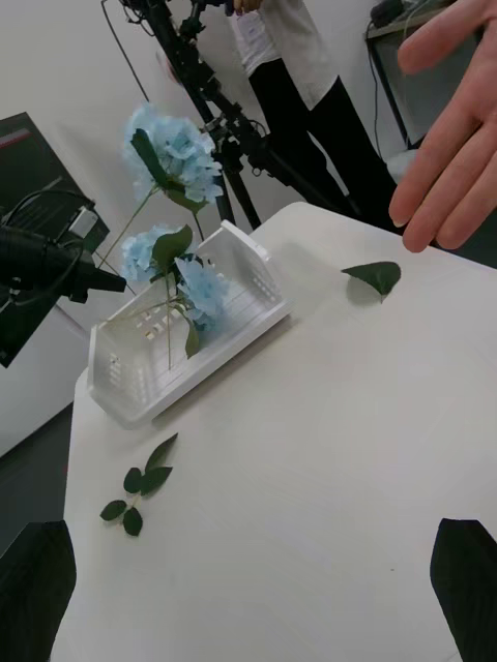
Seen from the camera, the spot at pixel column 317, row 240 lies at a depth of 32.5 in.
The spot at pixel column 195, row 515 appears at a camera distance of 20.2 in.
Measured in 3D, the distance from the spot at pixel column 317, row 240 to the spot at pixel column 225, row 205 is 16.2 in.
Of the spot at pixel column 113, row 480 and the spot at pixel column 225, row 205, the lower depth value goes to the spot at pixel column 113, row 480.
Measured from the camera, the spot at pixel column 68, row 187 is 80.2 in away.
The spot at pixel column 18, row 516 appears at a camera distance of 87.1 in.
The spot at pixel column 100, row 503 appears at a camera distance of 25.1 in.
